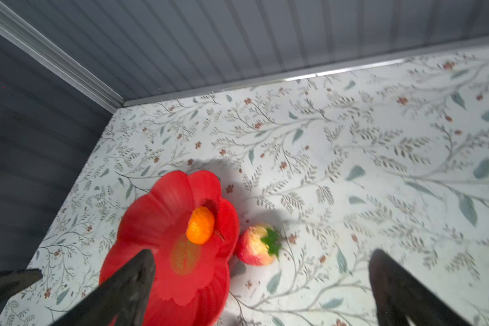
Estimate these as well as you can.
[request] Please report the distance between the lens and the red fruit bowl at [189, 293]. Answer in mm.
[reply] 334
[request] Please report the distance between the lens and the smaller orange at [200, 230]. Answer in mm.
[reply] 333
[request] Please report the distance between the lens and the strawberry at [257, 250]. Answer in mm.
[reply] 281
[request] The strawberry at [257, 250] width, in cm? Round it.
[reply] 6
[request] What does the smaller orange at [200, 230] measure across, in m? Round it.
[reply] 0.04
